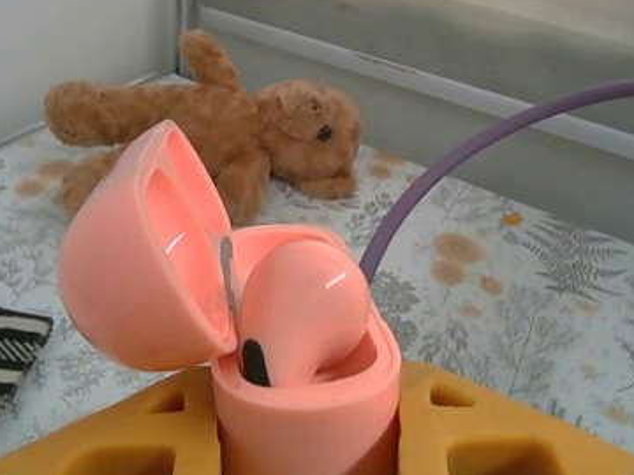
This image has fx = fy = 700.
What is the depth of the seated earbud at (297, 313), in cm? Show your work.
Real span ≈ 1.5 cm
Opposite edges: (240, 313), (368, 313)
Apparent span = 368 − 240 = 128 px
Distance from the camera = focal length × real span ÷ apparent span = 700 × 1.5 ÷ 128 = 8.2 cm
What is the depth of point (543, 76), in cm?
80.0
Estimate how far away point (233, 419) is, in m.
0.073
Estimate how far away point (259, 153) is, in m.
0.686
